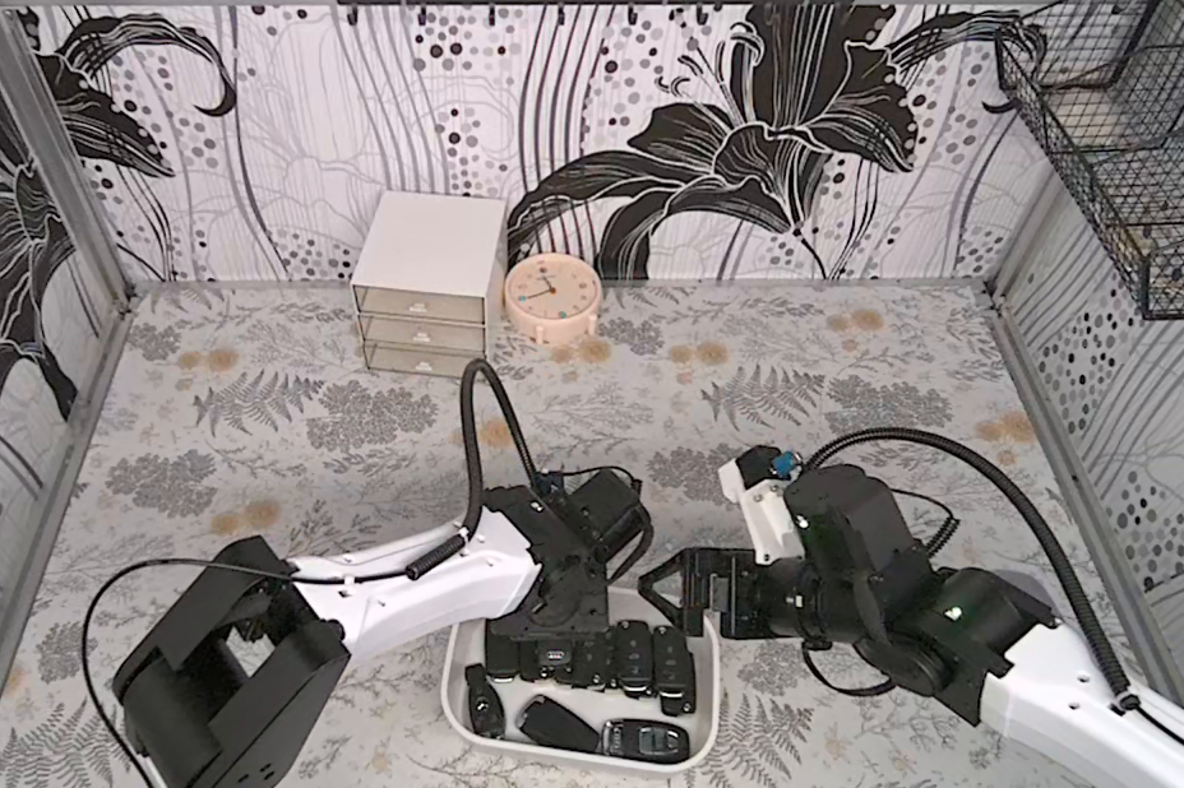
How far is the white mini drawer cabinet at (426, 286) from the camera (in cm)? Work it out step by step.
Edge pixels: (411, 378), (441, 194)
True size ≈ 22.8 cm
Size in the image = √((441 − 411)² + (378 − 194)²) = 186 px
Focal length ≈ 930 px
Distance = focal length × true size ÷ size in the image = 930 × 22.8 ÷ 186 = 114.0 cm
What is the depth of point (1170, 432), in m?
0.97
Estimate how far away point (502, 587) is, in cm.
60.6
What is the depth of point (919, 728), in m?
0.86
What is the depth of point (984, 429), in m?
1.09
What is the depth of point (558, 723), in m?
0.86
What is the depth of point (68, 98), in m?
1.06
